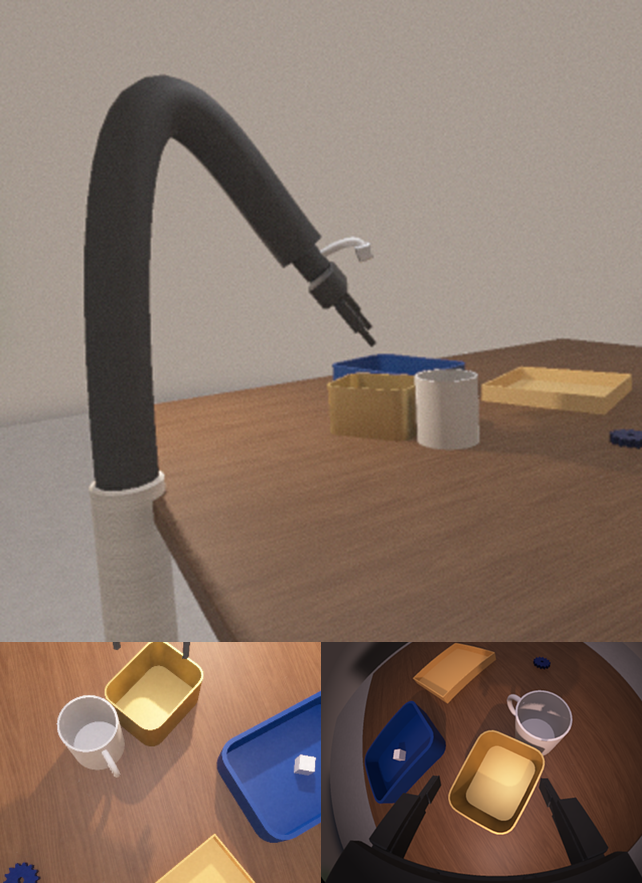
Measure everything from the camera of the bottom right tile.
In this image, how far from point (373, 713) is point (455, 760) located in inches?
19.65

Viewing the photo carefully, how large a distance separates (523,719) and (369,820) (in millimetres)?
2440

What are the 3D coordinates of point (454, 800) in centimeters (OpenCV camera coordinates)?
(-4.7, 6.4, 22.2)

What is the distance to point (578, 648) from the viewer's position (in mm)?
285

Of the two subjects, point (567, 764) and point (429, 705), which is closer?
point (567, 764)

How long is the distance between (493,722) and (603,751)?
0.279 metres

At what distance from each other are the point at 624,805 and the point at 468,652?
2.230ft

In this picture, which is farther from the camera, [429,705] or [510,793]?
[429,705]

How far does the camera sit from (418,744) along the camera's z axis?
13.19 inches

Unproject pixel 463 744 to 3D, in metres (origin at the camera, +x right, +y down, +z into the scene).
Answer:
(-0.042, -0.040, 0.307)

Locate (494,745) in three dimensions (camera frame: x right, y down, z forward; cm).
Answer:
(2.7, -3.6, 28.1)

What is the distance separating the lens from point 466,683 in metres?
0.339

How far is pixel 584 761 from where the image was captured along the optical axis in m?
0.236

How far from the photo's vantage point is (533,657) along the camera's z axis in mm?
315

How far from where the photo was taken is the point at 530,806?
25.0cm

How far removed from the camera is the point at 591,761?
230mm

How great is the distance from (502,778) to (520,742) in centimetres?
9.8

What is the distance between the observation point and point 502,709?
0.990 feet

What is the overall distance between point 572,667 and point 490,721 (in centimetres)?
33.1

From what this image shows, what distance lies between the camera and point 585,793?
0.733 ft
